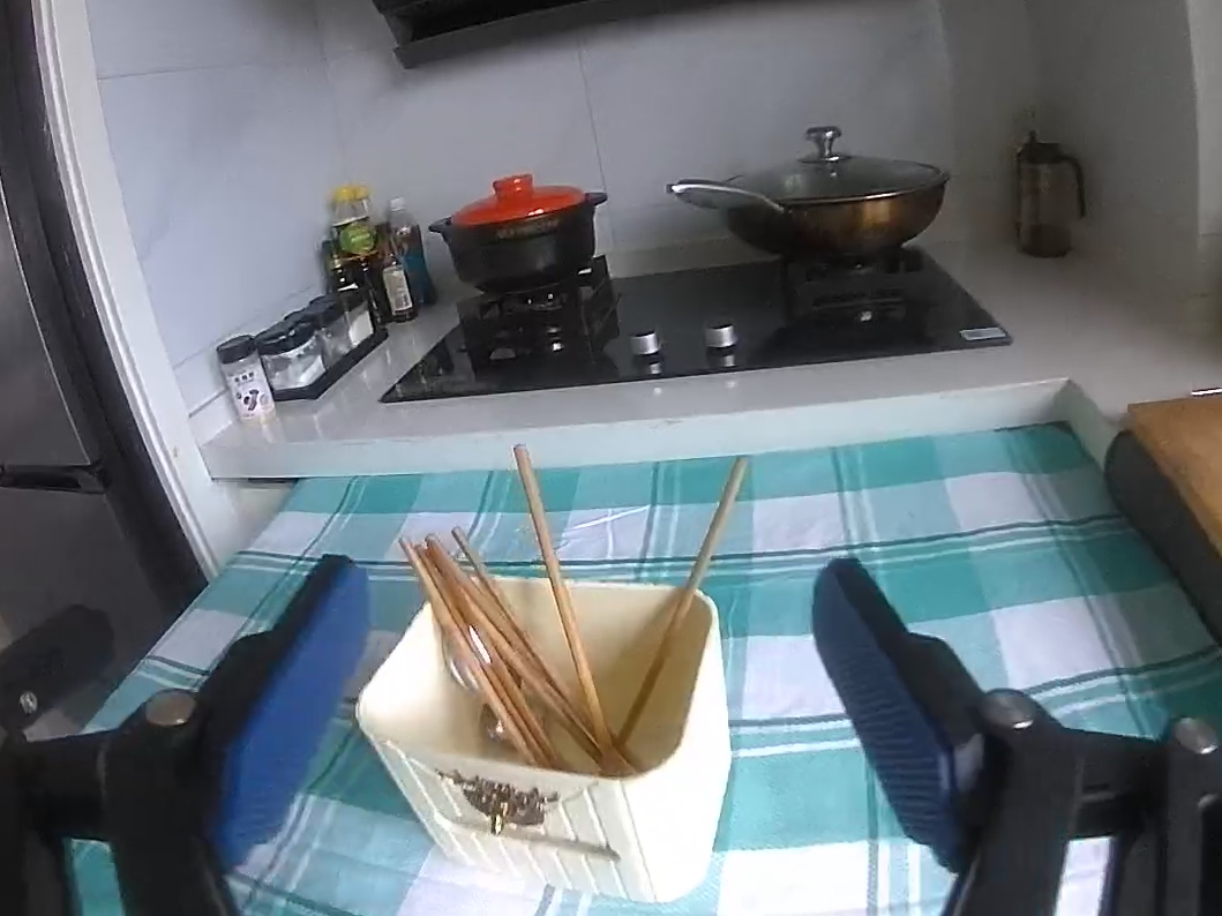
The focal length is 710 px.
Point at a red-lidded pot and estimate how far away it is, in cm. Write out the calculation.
Location: (525, 234)
Edges: (448, 248), (592, 214)
Apparent span = sqrt((592 - 448)^2 + (248 - 214)^2) = 148 px
Actual span: about 20.0 cm
Distance = focal length * actual span / apparent span = 710 * 20.0 / 148 = 95.9 cm
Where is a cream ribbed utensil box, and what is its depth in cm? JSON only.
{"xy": [634, 839], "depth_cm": 26.4}
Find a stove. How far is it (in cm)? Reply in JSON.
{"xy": [736, 328], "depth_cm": 86.9}
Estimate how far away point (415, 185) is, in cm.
125.5
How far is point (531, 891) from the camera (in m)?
0.309
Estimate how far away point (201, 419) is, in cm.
85.2
